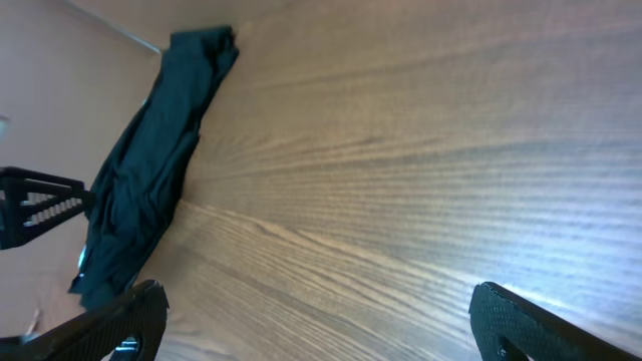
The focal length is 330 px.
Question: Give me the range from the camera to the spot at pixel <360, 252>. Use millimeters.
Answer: roughly 329 mm

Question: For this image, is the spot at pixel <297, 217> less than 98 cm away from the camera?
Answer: yes

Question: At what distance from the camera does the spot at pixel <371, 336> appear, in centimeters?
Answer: roughly 29.4 cm

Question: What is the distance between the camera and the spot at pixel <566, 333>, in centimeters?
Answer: roughly 6.3 cm

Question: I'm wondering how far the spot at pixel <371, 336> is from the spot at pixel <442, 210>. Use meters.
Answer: roughly 0.132 m

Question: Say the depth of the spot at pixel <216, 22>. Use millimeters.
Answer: roughly 678 mm

